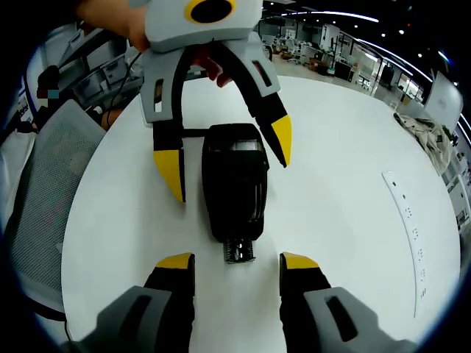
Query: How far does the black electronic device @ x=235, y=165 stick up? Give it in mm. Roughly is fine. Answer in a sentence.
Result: As it sits, the black electronic device @ x=235, y=165 is 84 mm tall.
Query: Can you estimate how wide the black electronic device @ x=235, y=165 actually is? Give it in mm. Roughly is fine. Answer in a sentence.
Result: The span of the black electronic device @ x=235, y=165 from edge to edge is 42 mm.
